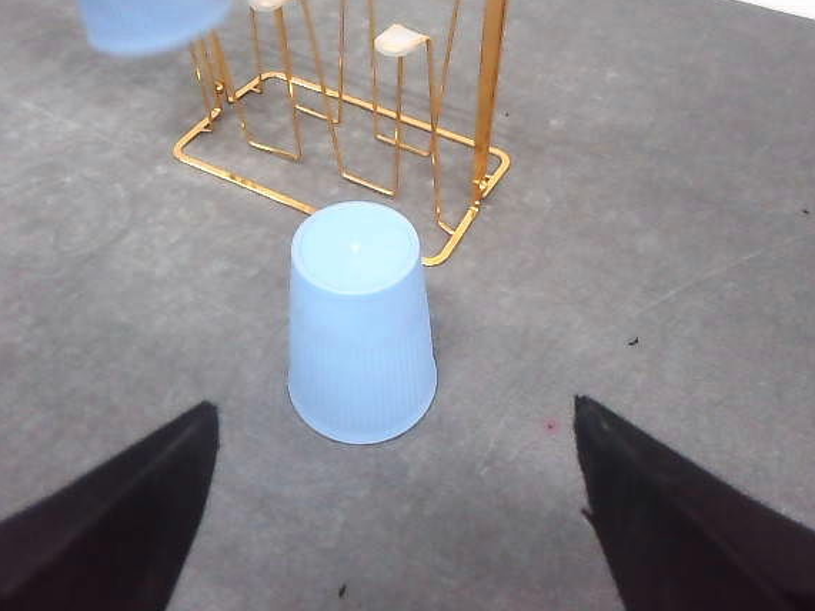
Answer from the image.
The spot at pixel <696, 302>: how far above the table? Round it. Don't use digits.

Zero centimetres

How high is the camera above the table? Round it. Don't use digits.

Thirty-one centimetres

